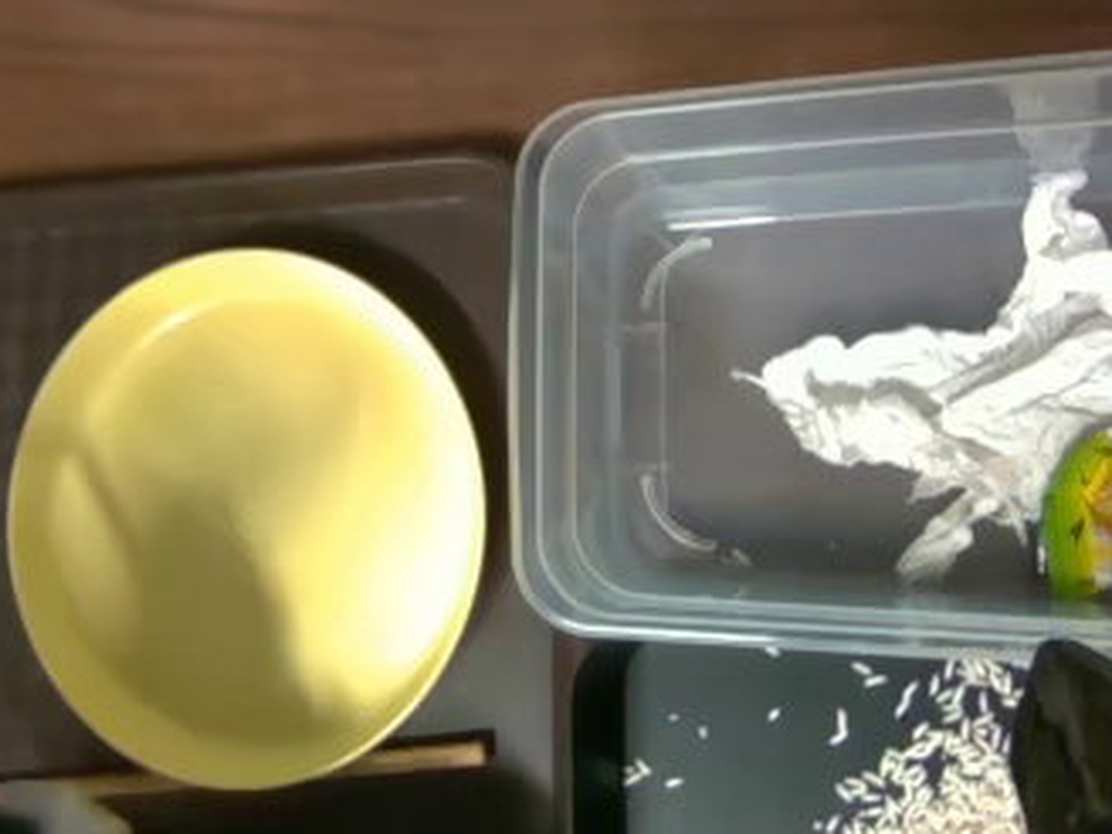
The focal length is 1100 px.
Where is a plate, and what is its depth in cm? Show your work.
Position in the image: (245, 486)
Opposite edges: (245, 252), (245, 788)
Size in pixels = 788 - 252 = 536 px
Physical size ≈ 18.7 cm
Depth = focal length × physical size / size in pixels = 1100 × 18.7 / 536 = 38.4 cm
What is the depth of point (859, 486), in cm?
33.8
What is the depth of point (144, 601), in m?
0.410
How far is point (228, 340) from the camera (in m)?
0.413
